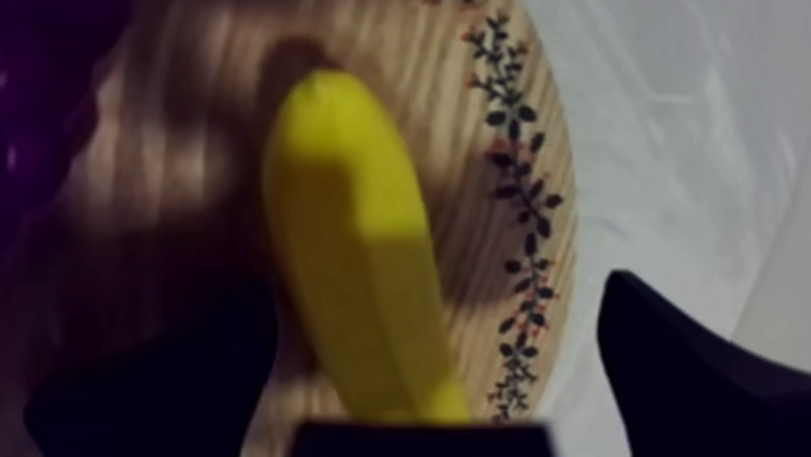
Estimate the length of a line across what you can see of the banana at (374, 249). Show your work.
Real span ≈ 3.3 cm
Opposite edges: (283, 270), (430, 238)
Span in the image = √((430 − 283)² + (270 − 238)²) = 150 px
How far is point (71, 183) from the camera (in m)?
0.098
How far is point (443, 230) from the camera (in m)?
0.160
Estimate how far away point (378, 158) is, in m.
0.099
